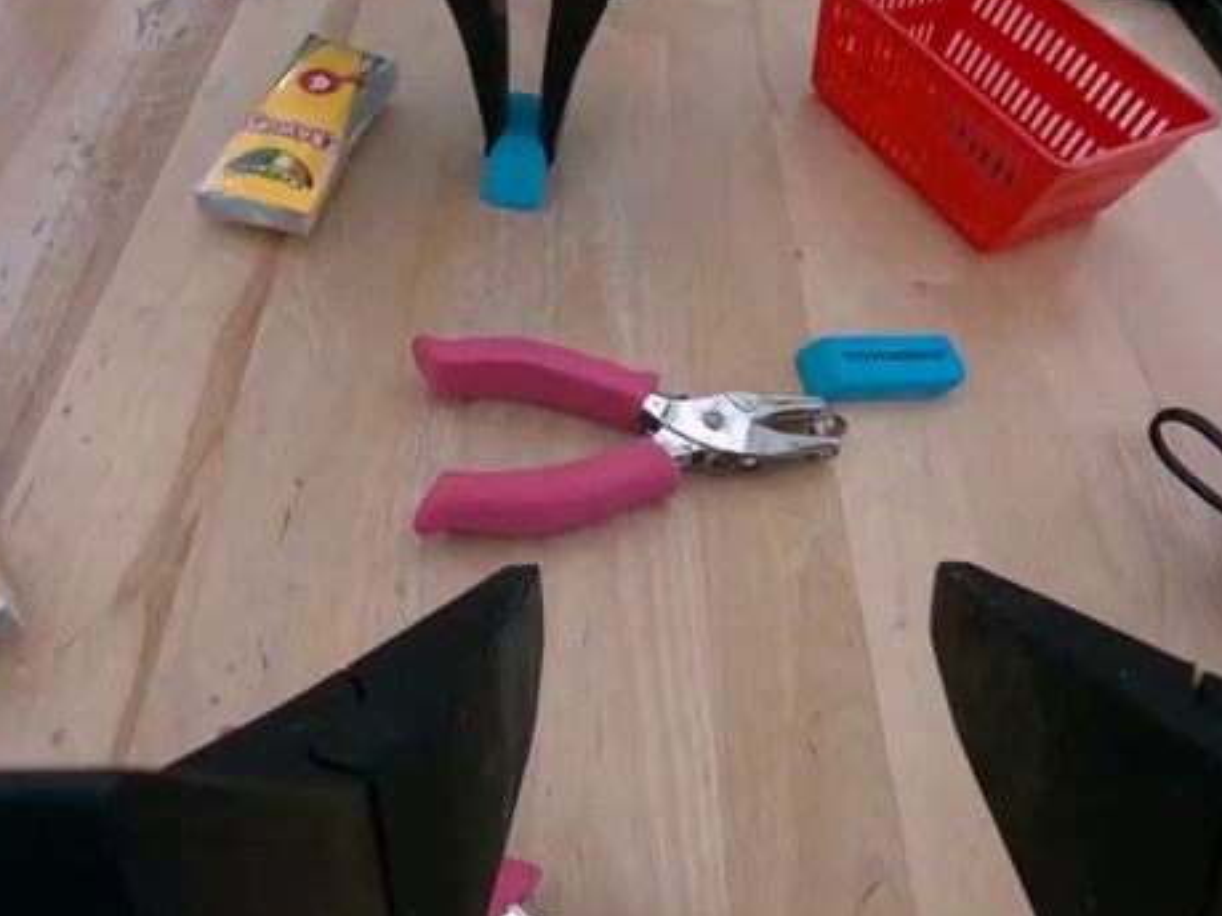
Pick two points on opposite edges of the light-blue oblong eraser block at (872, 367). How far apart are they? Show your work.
Real span ≈ 5.9 cm
Edges: (797, 367), (962, 367)
Span in the image = 962 - 797 = 165 px
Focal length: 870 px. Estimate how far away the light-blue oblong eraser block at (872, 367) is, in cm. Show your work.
Depth = focal length * real span / span in the image = 870 * 5.9 / 165 = 31.1 cm
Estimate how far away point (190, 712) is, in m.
0.20
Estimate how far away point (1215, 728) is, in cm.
6.4
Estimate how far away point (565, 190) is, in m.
0.33
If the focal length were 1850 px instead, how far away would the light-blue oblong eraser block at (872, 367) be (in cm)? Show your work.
Depth = focal length * real span / span in the image = 1850 * 5.9 / 165 = 66.2 cm
